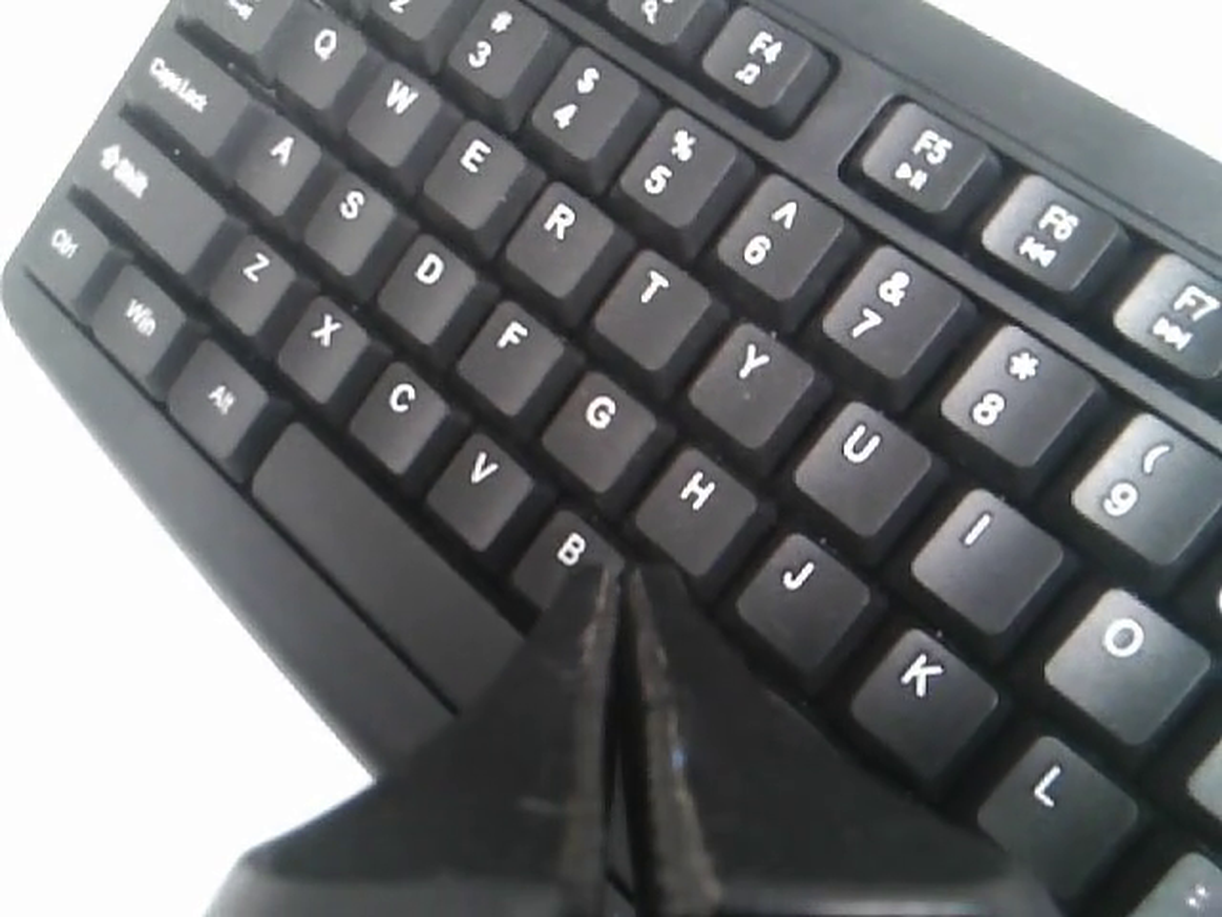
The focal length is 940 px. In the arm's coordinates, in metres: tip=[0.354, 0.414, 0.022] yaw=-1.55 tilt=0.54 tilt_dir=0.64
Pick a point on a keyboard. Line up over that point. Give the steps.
Keyboard: pixel (443, 304)
Spot straight below the gripper: (654, 664)
Gap right in the image ≈ -0.037 m
Gap up in the image ≈ 0.054 m
Image right, in the arm's axes = (cos(yaw), sin(yaw)) = (cos(-1.55), sin(-1.55)) = (0.021, -1.000)
Image up, in the arm's axes = (-sin(yaw), cos(yaw)) = (1.000, 0.021)
Move = gap right · image right + gap up · image up = -0.037 · (0.021, -1.000) + 0.054 · (1.000, 0.021) = (0.053, 0.038) m
Target = tip + move = (0.354, 0.414) + (0.053, 0.038) = (0.407, 0.452) m
Length of the move = √(0.053² + 0.038²) = 0.065 m
Lined up before the move (within 0.02 m)? 0.065 ≥ 0.02, so no
